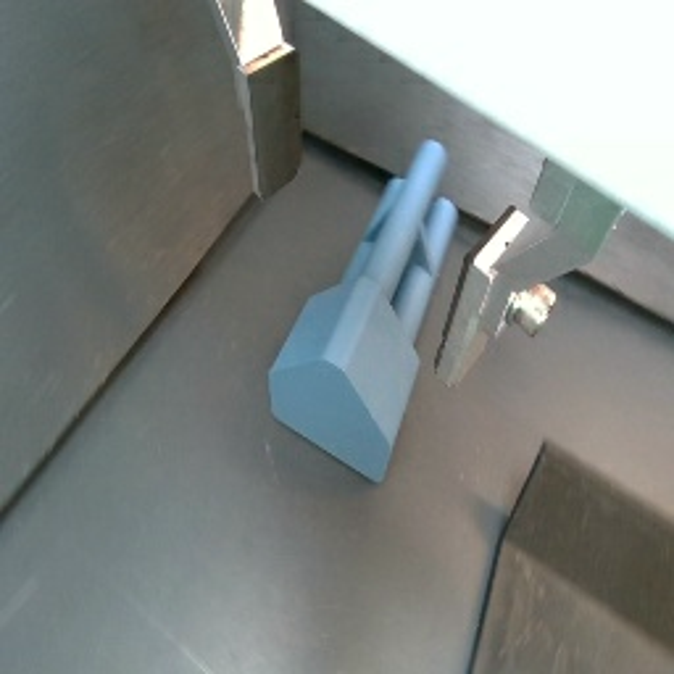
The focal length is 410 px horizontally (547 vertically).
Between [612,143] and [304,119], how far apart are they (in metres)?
0.282

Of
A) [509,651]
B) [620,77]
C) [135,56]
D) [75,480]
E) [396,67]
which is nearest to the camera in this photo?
[620,77]

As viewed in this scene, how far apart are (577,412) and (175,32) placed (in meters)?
0.289

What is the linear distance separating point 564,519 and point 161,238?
23.6 centimetres

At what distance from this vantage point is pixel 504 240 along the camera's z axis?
107 mm

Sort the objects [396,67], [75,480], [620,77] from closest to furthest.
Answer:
[620,77]
[75,480]
[396,67]

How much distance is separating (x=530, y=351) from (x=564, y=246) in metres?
0.170

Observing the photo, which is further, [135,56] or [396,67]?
[396,67]

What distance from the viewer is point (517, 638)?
0.577 feet

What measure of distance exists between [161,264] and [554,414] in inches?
9.20

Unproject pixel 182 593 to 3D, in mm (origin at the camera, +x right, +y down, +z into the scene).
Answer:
(-66, 86, 184)

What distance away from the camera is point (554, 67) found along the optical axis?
0.062 meters

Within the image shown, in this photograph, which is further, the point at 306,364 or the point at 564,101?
the point at 306,364

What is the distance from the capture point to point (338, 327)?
0.577ft

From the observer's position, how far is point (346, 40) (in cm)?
29.8

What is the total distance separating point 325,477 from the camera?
0.210 metres

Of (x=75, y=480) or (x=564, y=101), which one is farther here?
(x=75, y=480)

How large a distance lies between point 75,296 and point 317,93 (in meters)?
0.199

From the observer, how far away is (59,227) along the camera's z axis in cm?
20.5

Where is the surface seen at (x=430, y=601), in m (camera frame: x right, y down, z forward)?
(0.046, 0.090, 0.187)

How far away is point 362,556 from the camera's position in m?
0.194

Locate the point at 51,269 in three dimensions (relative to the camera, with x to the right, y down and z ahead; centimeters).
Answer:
(-13.8, -2.6, 20.2)

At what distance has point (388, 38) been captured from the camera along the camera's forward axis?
0.077 m
